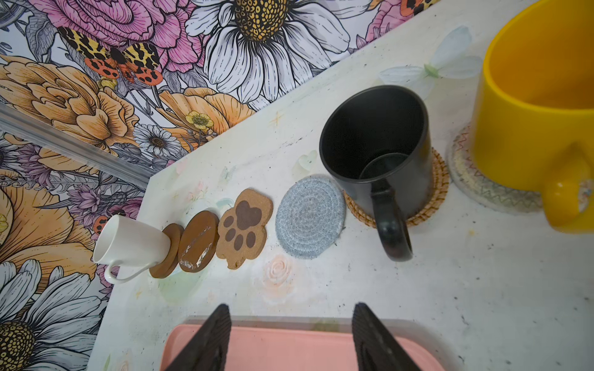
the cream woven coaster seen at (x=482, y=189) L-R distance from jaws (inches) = 6.8 right
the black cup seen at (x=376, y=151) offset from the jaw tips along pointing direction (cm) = 16.3
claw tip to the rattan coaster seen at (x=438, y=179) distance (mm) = 200
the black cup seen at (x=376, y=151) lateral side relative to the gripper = right
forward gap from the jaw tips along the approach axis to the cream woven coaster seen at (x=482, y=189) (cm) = 10.6
